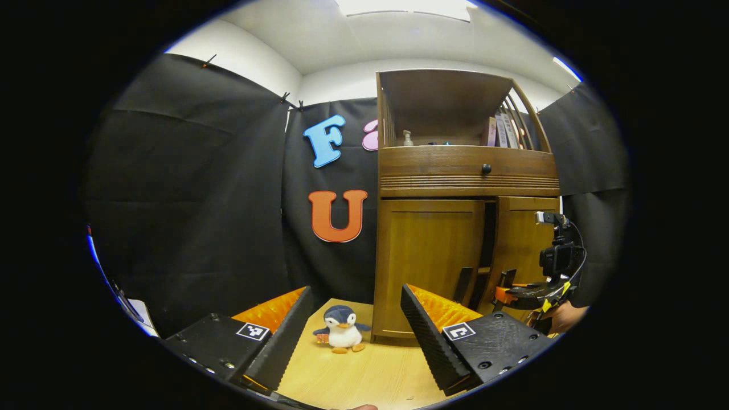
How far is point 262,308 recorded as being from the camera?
0.296ft

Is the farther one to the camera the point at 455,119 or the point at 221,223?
the point at 455,119

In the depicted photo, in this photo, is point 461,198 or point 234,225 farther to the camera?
point 234,225

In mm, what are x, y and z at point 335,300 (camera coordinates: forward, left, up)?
(856, 144, -577)

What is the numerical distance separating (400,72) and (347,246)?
904mm

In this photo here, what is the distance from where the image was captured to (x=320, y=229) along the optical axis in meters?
0.887

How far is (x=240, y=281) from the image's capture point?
1.882ft

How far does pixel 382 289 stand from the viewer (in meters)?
0.433

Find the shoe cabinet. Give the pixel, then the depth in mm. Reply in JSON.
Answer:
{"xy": [464, 205], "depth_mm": 374}

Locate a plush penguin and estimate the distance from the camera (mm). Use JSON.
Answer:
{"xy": [342, 329], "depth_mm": 414}

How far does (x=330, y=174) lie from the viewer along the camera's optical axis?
894 mm

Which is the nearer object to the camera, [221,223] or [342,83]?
[221,223]

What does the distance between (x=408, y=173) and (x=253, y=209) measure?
64.7 centimetres

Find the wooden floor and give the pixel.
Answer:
(364, 376)

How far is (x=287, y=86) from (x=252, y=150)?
142.5cm

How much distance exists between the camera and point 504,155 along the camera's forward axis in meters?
0.345

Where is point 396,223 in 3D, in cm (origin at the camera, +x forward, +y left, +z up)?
(42.1, -8.0, -4.7)

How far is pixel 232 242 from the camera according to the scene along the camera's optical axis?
0.574 m

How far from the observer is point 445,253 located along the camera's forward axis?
0.388 meters

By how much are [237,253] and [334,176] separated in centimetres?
60.9
